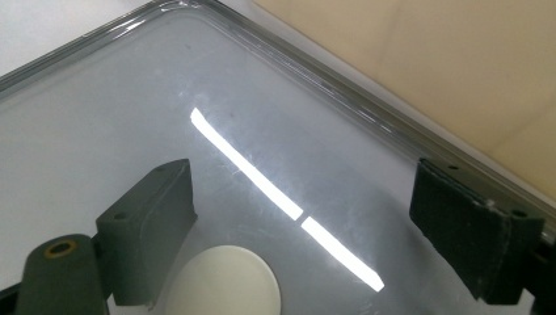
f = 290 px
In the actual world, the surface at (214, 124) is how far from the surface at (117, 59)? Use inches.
It comes to 2.8 inches.
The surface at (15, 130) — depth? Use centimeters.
Estimated at 12.6 centimeters.
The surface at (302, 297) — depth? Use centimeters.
Roughly 9.3 centimeters.
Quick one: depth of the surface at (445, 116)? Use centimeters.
Roughly 11.7 centimeters from the viewpoint.
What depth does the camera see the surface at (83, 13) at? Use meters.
It's about 0.169 meters away.
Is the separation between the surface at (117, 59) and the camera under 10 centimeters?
no
